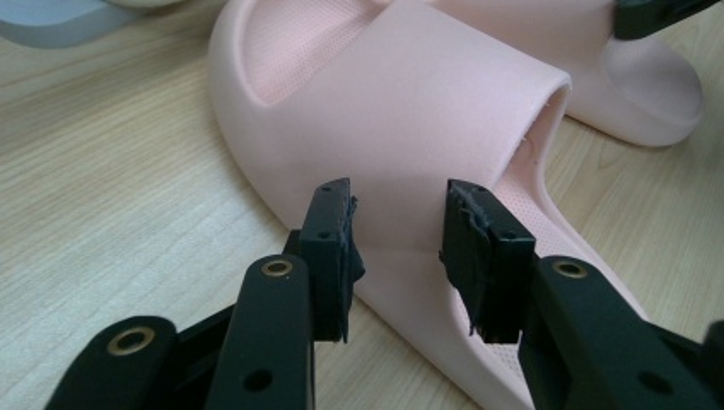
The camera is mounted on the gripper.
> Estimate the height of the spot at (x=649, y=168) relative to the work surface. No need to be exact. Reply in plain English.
It's 0cm up.
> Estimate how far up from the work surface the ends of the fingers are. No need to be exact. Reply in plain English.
The tips are 6cm up.
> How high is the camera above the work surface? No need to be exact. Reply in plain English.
The camera is at 15cm.
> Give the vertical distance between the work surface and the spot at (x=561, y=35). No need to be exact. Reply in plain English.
It's 4cm up.
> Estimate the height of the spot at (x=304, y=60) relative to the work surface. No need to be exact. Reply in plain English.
It's 2cm up.
